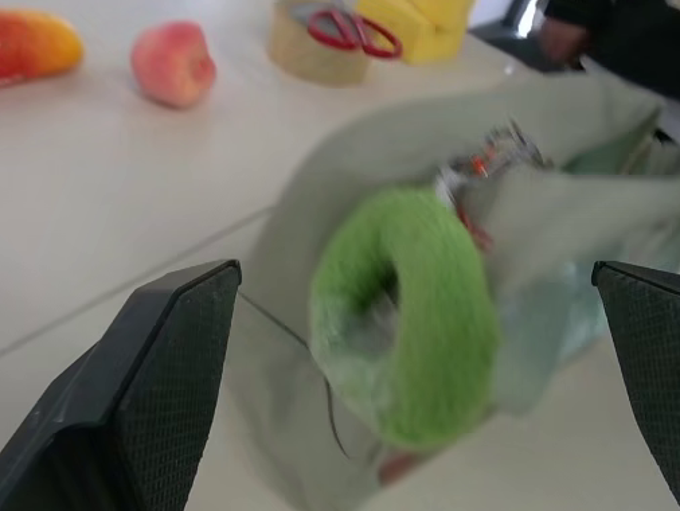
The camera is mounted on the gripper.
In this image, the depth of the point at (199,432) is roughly 8 centimetres.
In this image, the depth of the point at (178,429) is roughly 7 centimetres.
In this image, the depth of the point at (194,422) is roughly 8 centimetres.
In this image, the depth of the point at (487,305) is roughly 11 centimetres.
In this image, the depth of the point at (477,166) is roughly 16 centimetres.
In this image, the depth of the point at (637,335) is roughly 9 centimetres.
